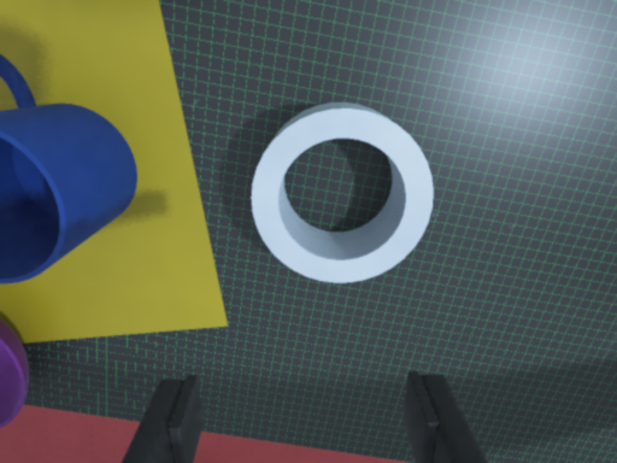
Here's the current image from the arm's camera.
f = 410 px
Straight-line distance, the mug at pixel x=74, y=173 to the surface at x=4, y=377: 24.5 centimetres.
Seen from the camera, the surface at x=4, y=377 lies at a depth of 35.0 centimetres.
In the comparison between the surface at x=233, y=4 and the mug at pixel x=74, y=173, the closer to the camera is the mug at pixel x=74, y=173.
Measured from the camera, the closer of the surface at x=333, y=109 and the surface at x=513, y=134 is the surface at x=333, y=109.
The range from the camera to the surface at x=272, y=22 is 25.3 centimetres.
The surface at x=124, y=103 and the surface at x=372, y=227 are 18.6 centimetres apart.
In this image, the depth of the surface at x=372, y=227 is roughly 28.7 centimetres.
Straight-line distance, the surface at x=333, y=109 to the surface at x=233, y=4: 9.6 centimetres.
